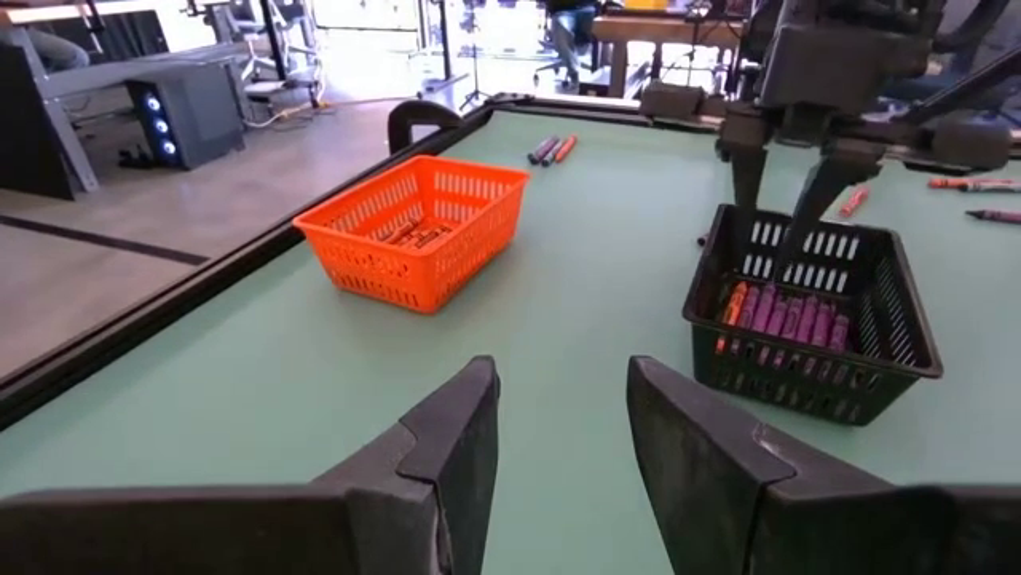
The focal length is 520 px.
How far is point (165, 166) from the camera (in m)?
2.683
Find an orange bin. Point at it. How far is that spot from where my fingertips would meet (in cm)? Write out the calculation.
Where the fingertips would meet: at (563, 381), depth ≈ 11.0 cm
Orange bin: at (455, 197), depth ≈ 46.6 cm
Ahead = object depth - fingertip depth = 46.6 - 11.0 = 35.6 cm
Right of the fingertips ≈ -6.4 cm
Down from the fingertips ≈ -10.3 cm
Distance = √(ahead² + right² + down²) = √(35.6² + (-6.4)² + (-10.3)²) = 37.6 cm
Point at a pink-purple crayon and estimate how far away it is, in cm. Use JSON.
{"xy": [763, 297], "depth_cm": 36.5}
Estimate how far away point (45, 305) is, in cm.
163.5
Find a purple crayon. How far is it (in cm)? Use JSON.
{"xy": [838, 336], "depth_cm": 33.9}
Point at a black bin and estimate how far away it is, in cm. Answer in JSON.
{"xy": [849, 269], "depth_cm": 36.5}
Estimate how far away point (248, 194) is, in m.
2.378
